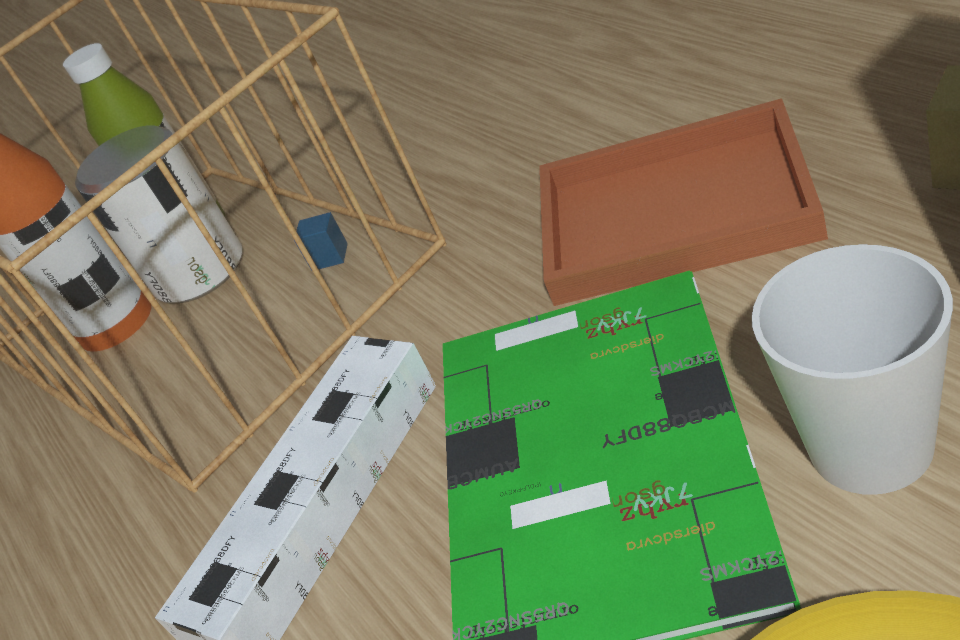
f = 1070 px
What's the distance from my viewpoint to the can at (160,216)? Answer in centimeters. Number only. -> 72.5
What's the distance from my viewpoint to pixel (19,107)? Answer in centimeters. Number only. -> 117.9
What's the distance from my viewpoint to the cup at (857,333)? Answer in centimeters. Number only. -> 48.3
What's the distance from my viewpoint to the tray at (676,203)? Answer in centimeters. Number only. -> 66.2
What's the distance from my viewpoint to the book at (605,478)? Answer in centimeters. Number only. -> 51.7
